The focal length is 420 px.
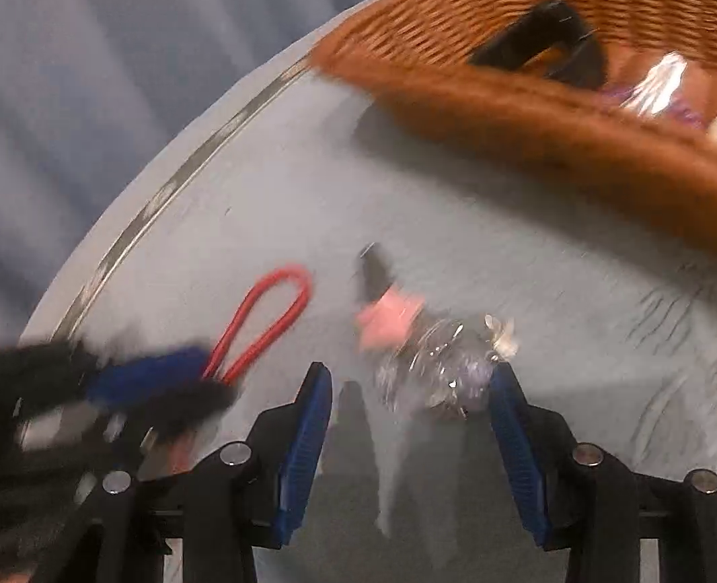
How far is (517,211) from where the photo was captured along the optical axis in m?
0.156

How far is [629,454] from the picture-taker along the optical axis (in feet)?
0.307

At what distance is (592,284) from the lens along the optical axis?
0.415 ft

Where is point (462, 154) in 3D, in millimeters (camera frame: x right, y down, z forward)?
(49, -66, 186)

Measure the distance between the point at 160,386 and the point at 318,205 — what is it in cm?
11.4

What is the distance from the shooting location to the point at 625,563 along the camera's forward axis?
0.145 feet

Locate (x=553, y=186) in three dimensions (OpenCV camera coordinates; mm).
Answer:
(80, -43, 153)

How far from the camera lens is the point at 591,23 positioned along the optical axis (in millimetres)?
191

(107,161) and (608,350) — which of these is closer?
(608,350)

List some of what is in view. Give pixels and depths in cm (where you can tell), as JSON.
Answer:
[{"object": "black clip", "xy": [543, 41], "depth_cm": 14.6}, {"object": "crinkly clear packet", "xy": [442, 371]}]

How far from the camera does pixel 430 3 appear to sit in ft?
0.650

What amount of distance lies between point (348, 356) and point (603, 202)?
0.112 metres

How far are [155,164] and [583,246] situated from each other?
396 mm

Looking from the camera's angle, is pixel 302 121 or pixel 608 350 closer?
pixel 608 350

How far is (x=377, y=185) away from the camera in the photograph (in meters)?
0.197

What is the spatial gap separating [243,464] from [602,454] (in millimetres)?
74

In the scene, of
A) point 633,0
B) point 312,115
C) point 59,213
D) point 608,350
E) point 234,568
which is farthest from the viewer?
point 59,213

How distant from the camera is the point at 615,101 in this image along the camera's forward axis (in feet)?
0.282
